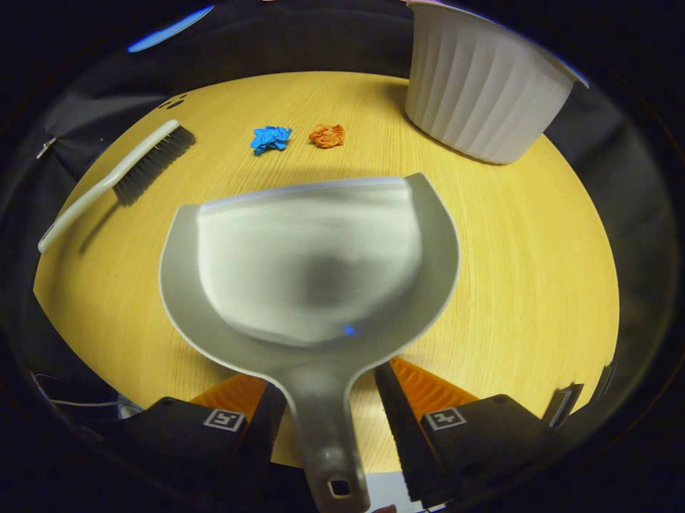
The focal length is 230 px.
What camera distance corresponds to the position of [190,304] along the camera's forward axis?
13.6 cm

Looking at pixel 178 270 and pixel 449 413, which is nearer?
pixel 449 413

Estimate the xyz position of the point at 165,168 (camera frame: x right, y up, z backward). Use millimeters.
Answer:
(-240, 141, -220)

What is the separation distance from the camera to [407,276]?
0.542ft

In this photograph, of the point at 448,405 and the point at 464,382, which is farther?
the point at 464,382

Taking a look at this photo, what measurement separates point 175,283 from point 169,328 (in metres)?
0.053

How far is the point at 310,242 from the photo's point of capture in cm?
17.7

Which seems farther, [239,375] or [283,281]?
[283,281]

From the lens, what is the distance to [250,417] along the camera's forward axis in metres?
0.070

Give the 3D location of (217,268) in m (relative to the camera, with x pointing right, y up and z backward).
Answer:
(-0.104, -0.011, -0.169)

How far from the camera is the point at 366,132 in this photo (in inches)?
9.35

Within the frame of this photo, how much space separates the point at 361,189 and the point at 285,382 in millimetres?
169

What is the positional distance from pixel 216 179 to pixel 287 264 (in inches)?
5.68

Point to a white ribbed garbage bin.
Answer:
(481, 92)

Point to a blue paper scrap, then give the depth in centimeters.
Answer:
(270, 137), 20.6 centimeters

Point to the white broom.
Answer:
(114, 182)

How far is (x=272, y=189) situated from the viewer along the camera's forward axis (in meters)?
0.183

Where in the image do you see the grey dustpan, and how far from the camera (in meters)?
(310, 271), 0.169 meters

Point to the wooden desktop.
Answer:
(531,271)

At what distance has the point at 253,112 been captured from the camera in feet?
0.875

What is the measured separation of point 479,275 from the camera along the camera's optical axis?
0.546 ft

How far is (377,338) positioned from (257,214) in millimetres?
146
